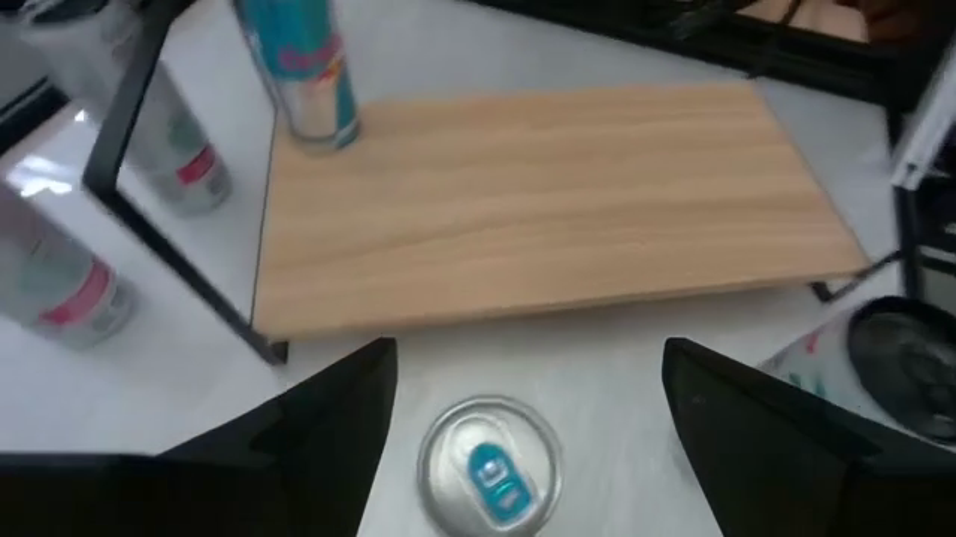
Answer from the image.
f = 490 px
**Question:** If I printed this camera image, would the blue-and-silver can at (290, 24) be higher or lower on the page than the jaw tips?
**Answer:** Higher.

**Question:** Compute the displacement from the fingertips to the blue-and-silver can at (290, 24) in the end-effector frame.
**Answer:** Left by 117 millimetres, up by 94 millimetres, forward by 200 millimetres.

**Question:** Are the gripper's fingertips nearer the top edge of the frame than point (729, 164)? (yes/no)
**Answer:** No.

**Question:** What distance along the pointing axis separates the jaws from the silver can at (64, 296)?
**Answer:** 158 millimetres.

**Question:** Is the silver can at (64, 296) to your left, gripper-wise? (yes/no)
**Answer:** Yes.

